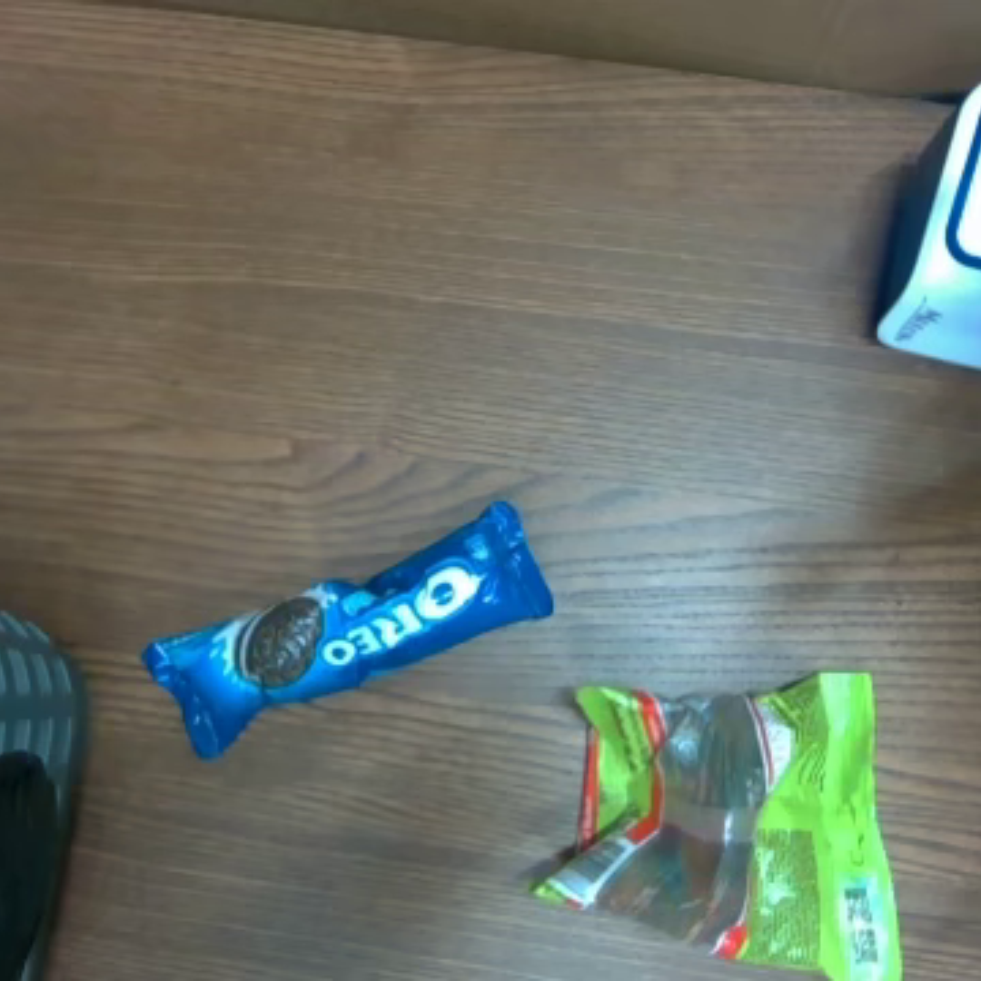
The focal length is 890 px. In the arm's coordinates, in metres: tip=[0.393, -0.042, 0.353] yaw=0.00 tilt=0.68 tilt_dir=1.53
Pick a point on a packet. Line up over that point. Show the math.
Packet: pixel (734, 857)
Going straight down, the gripper lands at: (484, 714)
Error right in the picture ≈ 0.110 m
Error up in the picture ≈ -0.059 m
Picture right, in the arm's axes = (cos(yaw), sin(yaw)) = (cos(0.00), sin(0.00)) = (1.000, 0.000)
Picture up, in the arm's axes = (-sin(yaw), cos(yaw)) = (0.000, 1.000)
Move = error right × picture right + error up × picture up = 0.110 × (1.000, 0.000) + (-0.059) × (0.000, 1.000) = (0.110, -0.059) m
Target = tip + move = (0.393, -0.042) + (0.110, -0.059) = (0.503, -0.101) m
Length of the move = √(0.110² + (-0.059)²) = 0.125 m
Lined up to begin with (within 0.02 m)? 0.125 ≥ 0.02, so no
